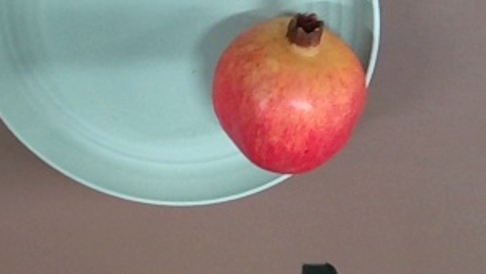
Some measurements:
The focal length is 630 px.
Question: Would a ruler show the pomegranate at (290,83) as wider than 0.1 m? (yes/no)
Answer: No.

